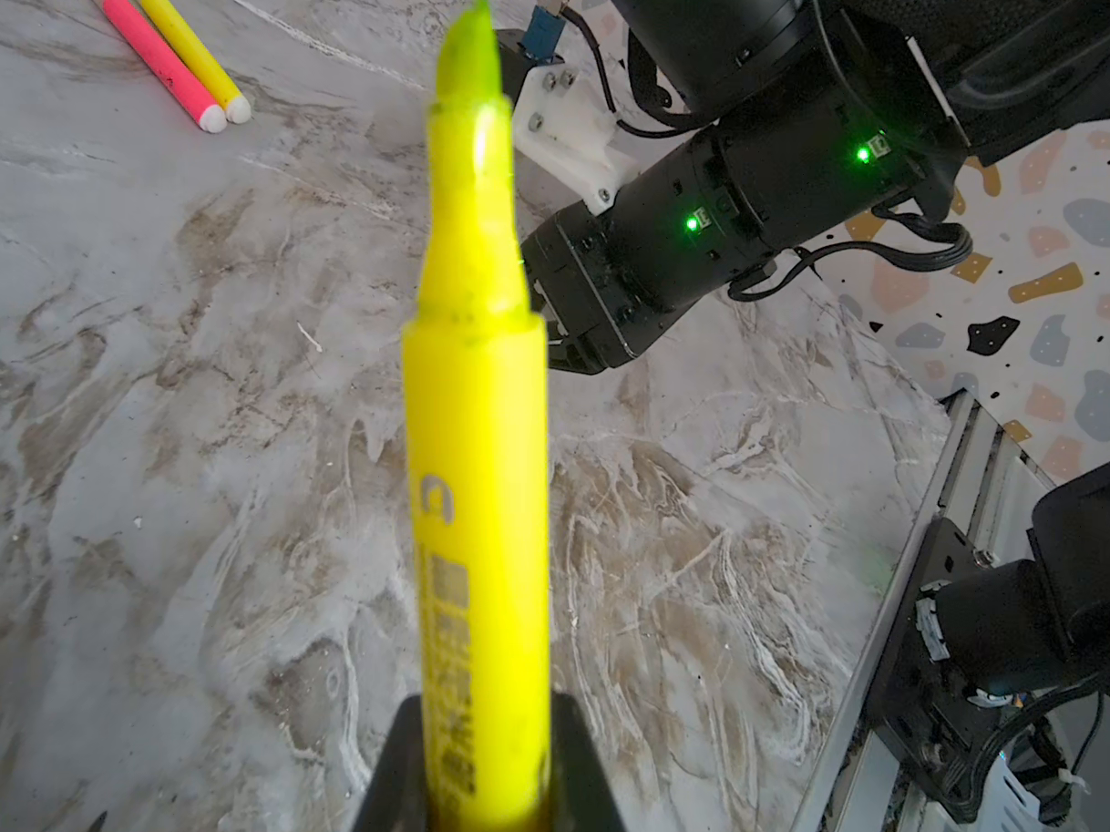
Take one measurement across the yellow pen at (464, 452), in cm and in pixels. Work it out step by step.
True size ≈ 1.3 cm
Endpoints: (407, 453), (545, 451)
Size in pixels = √((545 − 407)² + (453 − 451)²) = 138 px
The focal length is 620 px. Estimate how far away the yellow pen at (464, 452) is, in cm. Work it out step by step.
Depth = focal length × true size / size in pixels = 620 × 1.3 / 138 = 5.8 cm
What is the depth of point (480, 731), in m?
0.061
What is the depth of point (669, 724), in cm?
28.3
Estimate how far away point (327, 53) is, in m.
0.433
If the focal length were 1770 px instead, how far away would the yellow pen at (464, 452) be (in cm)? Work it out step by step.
Depth = focal length × true size / size in pixels = 1770 × 1.3 / 138 = 16.7 cm
